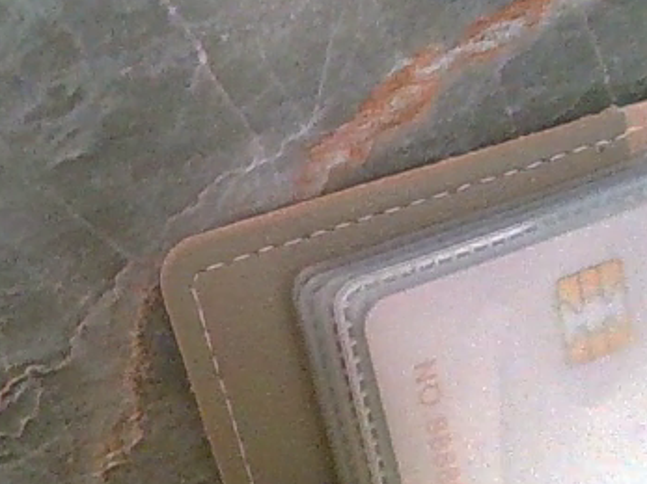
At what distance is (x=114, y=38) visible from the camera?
0.07 meters

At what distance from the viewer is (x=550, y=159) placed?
91 millimetres

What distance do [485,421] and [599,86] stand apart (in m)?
0.04

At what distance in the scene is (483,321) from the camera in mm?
82

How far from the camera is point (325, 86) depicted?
0.08 m

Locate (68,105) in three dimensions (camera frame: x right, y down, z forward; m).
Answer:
(-0.026, -0.014, 0.074)

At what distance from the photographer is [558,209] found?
3.37 inches

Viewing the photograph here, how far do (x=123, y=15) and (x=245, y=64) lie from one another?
0.53 inches

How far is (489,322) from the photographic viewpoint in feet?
0.27

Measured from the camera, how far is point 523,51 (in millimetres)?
90

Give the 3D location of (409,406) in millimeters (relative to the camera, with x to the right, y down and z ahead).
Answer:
(9, 18, 81)

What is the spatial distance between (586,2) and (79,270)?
67 millimetres

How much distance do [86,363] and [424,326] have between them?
0.04 m

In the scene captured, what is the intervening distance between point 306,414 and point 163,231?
0.092ft

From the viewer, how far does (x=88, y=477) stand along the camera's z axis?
84mm

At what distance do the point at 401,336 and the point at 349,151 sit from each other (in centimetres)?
2.2

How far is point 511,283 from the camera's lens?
8.2 cm

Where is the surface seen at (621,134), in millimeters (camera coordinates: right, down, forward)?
(37, -13, 94)
